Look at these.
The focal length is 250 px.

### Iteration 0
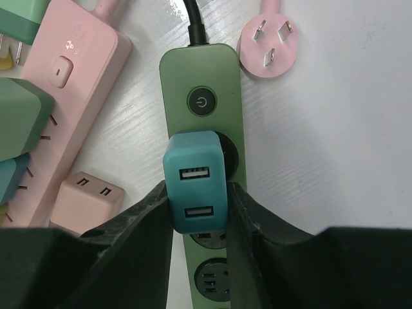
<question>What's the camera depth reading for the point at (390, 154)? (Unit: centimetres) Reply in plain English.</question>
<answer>Estimated at 17.4 centimeters.</answer>

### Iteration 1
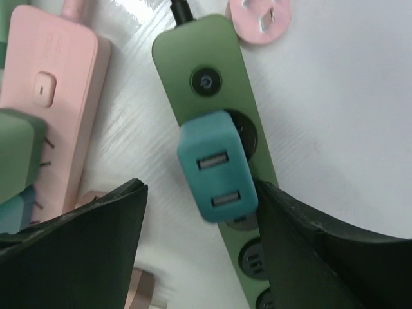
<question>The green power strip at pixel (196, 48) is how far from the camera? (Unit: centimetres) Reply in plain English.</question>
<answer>Depth: 13.0 centimeters.</answer>
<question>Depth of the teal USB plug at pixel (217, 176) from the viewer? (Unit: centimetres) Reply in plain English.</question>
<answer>Maybe 10.1 centimeters.</answer>
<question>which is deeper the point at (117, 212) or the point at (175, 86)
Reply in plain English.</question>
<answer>It's the point at (175, 86).</answer>

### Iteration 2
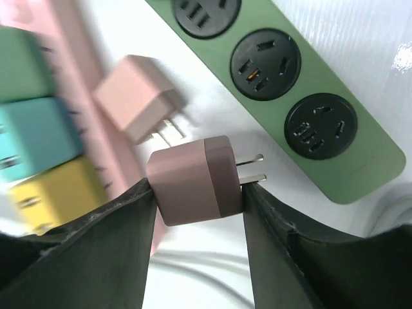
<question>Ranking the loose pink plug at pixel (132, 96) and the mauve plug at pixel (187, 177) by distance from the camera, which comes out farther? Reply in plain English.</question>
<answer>The loose pink plug is the more distant one.</answer>
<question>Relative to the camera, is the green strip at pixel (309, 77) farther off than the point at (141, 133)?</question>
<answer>nope</answer>
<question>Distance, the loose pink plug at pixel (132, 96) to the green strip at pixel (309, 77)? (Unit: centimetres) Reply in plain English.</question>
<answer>Around 10.4 centimeters, point to point.</answer>
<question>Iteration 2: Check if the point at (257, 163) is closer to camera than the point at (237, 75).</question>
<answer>nope</answer>
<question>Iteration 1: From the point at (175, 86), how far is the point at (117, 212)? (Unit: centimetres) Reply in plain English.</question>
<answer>Around 7.2 centimeters, point to point.</answer>
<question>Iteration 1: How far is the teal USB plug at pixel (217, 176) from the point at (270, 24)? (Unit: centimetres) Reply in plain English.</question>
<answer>Straight line: 9.3 centimeters.</answer>
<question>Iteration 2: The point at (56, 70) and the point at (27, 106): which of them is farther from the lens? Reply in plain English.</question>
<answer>That would be the point at (56, 70).</answer>
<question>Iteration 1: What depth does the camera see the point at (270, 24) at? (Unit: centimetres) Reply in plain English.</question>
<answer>The depth is 13.7 centimeters.</answer>
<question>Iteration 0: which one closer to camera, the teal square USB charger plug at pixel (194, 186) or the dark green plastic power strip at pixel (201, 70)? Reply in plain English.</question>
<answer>That's the teal square USB charger plug.</answer>
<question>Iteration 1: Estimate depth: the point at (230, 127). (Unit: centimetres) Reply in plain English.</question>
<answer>Close to 10.1 centimeters.</answer>
